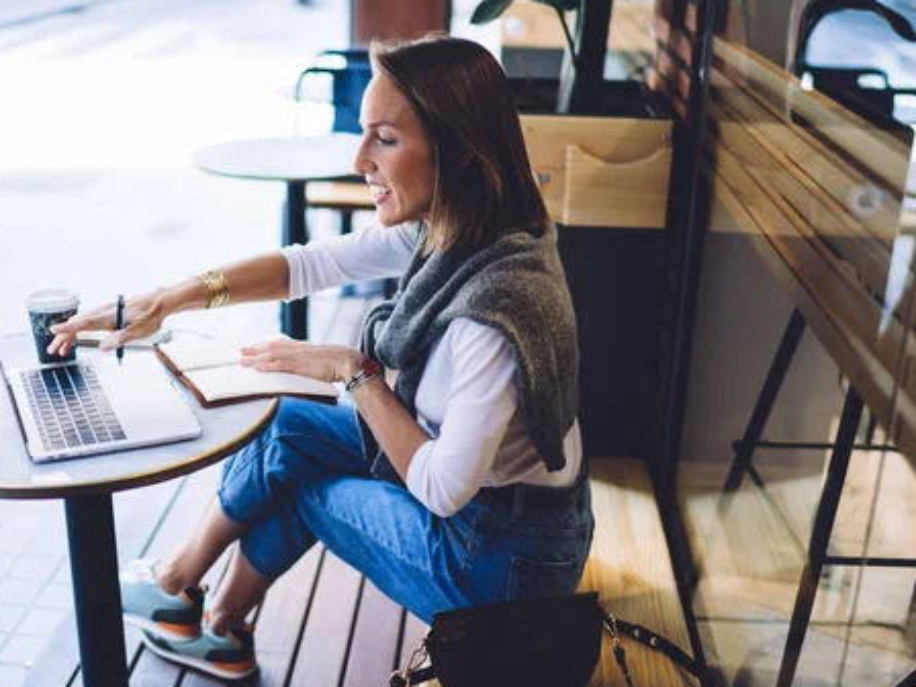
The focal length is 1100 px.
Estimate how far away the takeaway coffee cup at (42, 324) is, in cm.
183.5
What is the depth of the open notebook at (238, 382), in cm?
179.4
